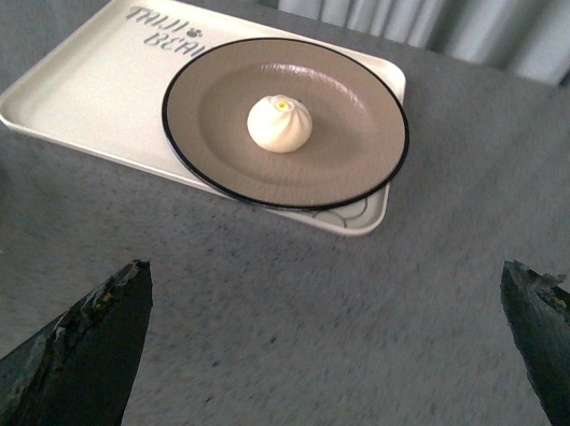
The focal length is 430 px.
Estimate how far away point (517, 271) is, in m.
0.09
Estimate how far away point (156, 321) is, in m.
0.30
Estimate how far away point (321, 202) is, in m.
0.33
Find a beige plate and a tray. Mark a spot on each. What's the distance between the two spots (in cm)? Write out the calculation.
Beige plate: pixel (353, 151), depth ≈ 39.3 cm
Tray: pixel (91, 97), depth ≈ 43.1 cm
Offset in the image plane ≈ 26.5 cm
Depth offset = 43.1 − 39.3 = 3.8 cm
Straight-line distance = √(offset in the image plane² + depth offset²) = √(26.5² + 3.8²) = 26.8 cm
